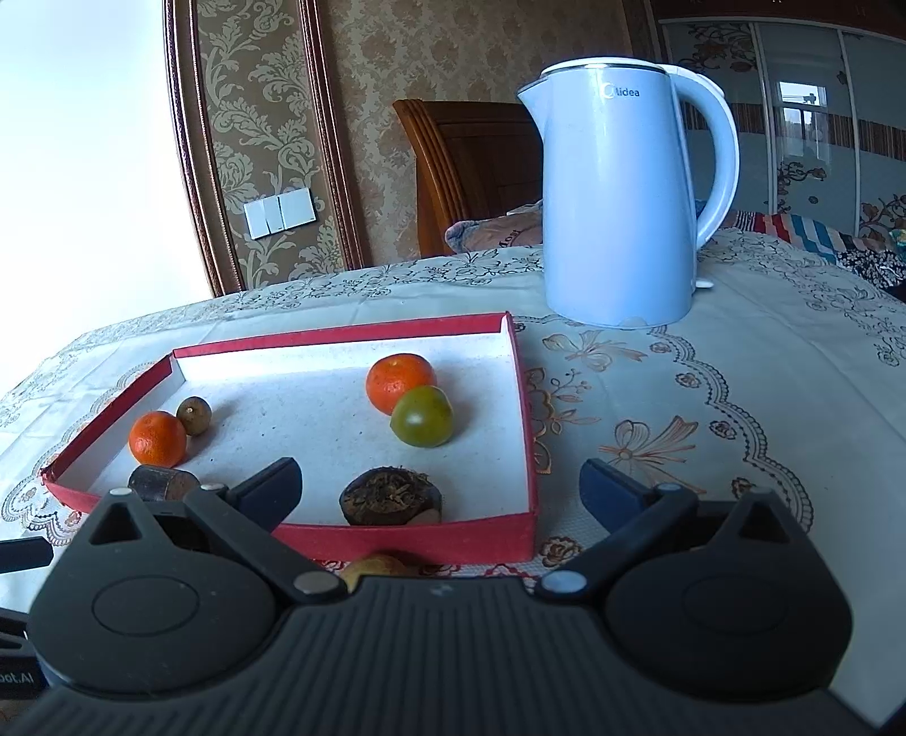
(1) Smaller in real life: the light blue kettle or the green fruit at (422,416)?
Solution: The green fruit.
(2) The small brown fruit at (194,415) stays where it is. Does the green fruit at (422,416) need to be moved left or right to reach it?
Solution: Left.
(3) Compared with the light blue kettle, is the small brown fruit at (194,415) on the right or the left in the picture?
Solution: Left.
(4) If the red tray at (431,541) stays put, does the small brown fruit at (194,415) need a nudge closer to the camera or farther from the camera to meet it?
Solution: Closer.
